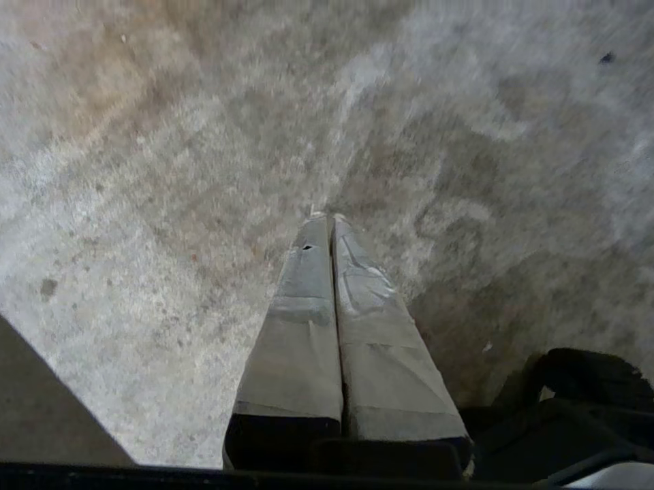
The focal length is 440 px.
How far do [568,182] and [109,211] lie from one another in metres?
0.52

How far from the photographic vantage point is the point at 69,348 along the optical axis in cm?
50.8

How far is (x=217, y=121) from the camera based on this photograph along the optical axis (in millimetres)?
477

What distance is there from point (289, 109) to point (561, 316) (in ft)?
1.31

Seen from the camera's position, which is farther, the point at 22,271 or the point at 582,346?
the point at 582,346

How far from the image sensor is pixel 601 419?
34.3 centimetres

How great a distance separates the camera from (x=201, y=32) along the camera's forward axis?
460 millimetres

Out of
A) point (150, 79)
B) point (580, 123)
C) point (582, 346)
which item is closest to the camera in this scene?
point (150, 79)

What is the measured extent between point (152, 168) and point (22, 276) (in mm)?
207

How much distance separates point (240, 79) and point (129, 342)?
33.4 centimetres

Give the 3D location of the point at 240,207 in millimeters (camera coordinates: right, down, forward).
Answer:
(-99, -42, 495)

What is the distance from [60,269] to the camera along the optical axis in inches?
19.31

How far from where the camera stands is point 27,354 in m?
0.51

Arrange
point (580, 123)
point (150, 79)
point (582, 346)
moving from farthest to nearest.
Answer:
1. point (582, 346)
2. point (580, 123)
3. point (150, 79)

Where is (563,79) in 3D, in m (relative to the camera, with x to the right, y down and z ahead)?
(0.253, -0.177, 0.498)

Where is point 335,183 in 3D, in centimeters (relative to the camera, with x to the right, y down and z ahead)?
(0.8, -6.8, 49.8)

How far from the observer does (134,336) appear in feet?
1.68

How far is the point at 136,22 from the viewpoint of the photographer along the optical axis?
0.45 meters

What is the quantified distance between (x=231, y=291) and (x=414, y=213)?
22.9 centimetres

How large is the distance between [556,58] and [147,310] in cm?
53.6

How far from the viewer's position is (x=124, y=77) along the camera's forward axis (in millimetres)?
460

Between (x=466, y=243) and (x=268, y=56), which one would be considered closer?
(x=268, y=56)

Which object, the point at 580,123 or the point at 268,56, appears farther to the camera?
the point at 580,123
